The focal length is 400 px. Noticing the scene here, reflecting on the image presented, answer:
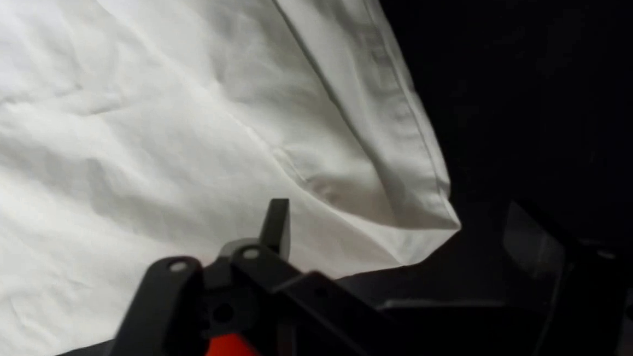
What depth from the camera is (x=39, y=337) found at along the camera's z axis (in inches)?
9.08

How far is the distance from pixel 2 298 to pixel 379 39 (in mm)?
245

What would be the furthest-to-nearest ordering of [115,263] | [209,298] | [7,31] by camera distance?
[115,263] > [7,31] > [209,298]

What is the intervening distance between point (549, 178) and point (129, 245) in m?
0.22

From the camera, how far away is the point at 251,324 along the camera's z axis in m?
0.12

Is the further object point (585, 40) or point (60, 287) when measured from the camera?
point (60, 287)

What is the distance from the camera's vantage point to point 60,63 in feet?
0.59

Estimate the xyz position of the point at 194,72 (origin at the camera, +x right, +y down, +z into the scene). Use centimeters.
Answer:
(-5.1, -4.4, 16.8)

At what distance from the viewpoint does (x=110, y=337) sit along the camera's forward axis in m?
0.23

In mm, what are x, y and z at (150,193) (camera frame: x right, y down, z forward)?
(-82, 8, 199)

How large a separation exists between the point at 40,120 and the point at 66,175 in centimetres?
2.8

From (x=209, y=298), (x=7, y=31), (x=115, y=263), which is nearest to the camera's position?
(x=209, y=298)

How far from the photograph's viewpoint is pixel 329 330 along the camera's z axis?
0.263 ft

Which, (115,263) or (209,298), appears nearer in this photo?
(209,298)

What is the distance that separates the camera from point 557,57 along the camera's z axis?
0.599 ft

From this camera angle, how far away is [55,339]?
9.08 inches

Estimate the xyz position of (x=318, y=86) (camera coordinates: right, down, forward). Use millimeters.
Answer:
(1, -42, 181)

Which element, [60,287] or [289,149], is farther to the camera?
[60,287]

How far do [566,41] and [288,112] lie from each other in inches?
5.12

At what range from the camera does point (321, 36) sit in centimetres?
17.4

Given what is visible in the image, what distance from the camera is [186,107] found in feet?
0.62

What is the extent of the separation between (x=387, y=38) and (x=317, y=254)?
0.11 meters
